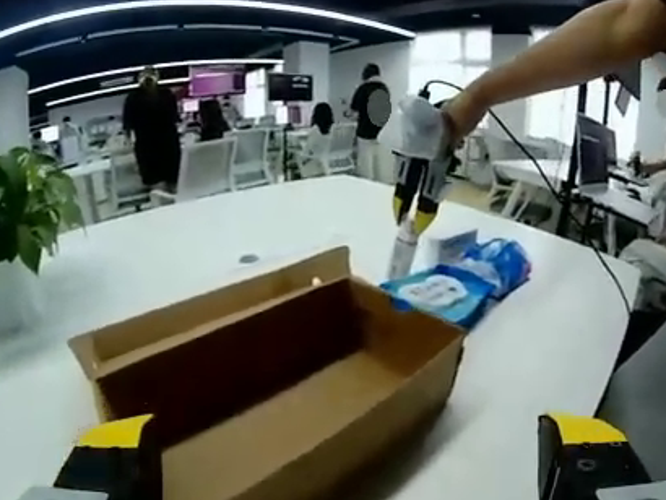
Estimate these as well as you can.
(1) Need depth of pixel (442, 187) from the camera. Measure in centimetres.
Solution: The distance from the camera to pixel (442, 187) comes out to 42.9 centimeters.
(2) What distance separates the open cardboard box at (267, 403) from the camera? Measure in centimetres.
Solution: The scene depth at the open cardboard box at (267, 403) is 31.3 centimeters.
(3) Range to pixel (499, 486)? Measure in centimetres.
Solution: In camera coordinates, pixel (499, 486) has a depth of 21.2 centimeters.
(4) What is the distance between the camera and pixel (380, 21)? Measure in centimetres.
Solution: The range from the camera to pixel (380, 21) is 486.4 centimeters.
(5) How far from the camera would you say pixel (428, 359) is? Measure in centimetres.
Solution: Along the camera's viewing axis, pixel (428, 359) is 31.8 centimeters out.
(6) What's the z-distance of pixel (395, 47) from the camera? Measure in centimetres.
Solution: The distance from the camera to pixel (395, 47) comes out to 558.2 centimeters.
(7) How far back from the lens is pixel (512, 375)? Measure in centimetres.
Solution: The z-distance from the camera to pixel (512, 375) is 33.8 centimeters.
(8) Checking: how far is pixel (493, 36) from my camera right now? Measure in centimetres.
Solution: The estimated depth of pixel (493, 36) from the camera is 424.8 centimeters.
